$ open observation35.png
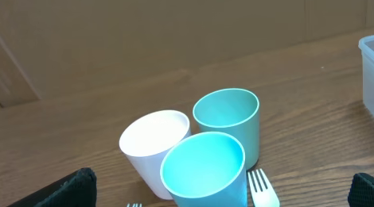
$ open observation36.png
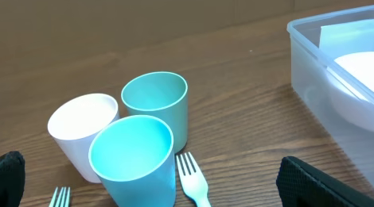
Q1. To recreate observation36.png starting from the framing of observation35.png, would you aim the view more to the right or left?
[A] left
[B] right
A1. B

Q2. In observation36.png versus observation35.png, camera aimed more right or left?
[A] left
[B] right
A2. B

